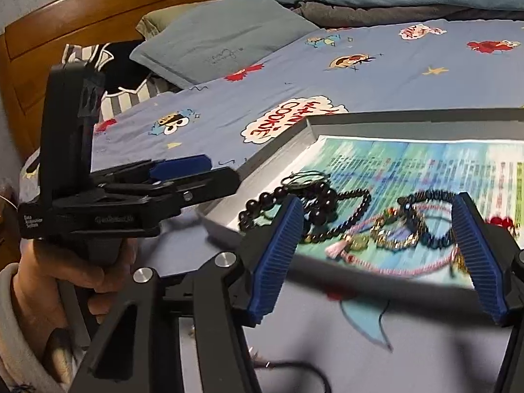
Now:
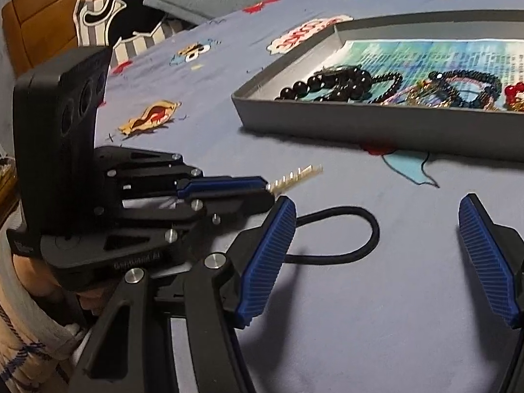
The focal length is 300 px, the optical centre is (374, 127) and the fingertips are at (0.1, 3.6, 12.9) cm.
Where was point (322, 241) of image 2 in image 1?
[276, 391]
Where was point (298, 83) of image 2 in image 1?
[264, 194]
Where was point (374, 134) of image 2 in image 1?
[334, 281]
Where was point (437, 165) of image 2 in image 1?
[395, 320]
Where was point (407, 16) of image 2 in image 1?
[383, 114]
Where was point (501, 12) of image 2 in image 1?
[483, 111]
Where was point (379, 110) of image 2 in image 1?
[339, 268]
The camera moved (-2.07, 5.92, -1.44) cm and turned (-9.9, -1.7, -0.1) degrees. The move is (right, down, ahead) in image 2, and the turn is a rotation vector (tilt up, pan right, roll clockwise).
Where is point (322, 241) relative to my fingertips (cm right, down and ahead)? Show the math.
Match in image 1: (276, 391)
Lens distortion: too large to triangulate
Depth by eye ≈ 14.0 cm
Right of the camera ≈ -2.6 cm
Down from the camera ≈ 5.6 cm
From the fingertips = (right, down, depth) - fingertips = (-2.6, 5.6, 14.0) - (0.1, 3.6, 12.9) = (-2.7, 2.0, 1.1) cm
Between the fingers? no
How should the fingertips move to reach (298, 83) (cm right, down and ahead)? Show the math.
Match in image 1: (264, 194)
Lens distortion: too large to triangulate
Depth by eye ≈ 28.2 cm
Right of the camera ≈ -7.3 cm
Down from the camera ≈ -4.3 cm
From the fingertips = (right, down, depth) - fingertips = (-7.3, -4.3, 28.2) - (0.1, 3.6, 12.9) = (-7.4, -7.9, 15.3) cm
Between the fingers? no
